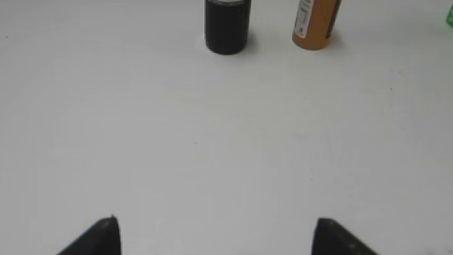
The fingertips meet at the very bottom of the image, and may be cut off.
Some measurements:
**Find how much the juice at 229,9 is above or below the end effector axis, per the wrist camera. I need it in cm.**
6.1 up

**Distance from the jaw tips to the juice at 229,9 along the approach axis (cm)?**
39.7

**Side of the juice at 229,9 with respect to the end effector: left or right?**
right

